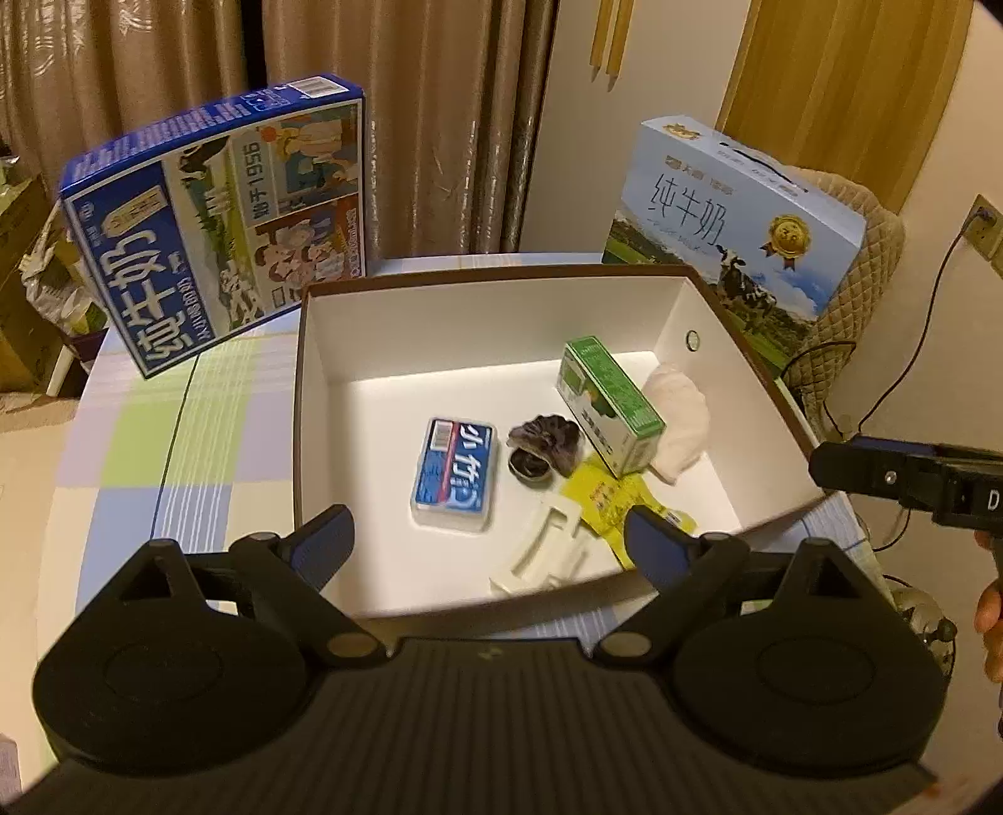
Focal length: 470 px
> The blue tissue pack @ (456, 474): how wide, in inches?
2.2 in
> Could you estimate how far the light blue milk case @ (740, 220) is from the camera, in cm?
41.9 cm
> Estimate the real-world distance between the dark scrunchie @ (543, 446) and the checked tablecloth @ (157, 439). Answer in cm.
35.0 cm
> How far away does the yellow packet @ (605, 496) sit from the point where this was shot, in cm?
35.2 cm
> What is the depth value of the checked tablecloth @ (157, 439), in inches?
13.9 in
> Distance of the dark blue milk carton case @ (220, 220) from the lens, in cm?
34.1 cm
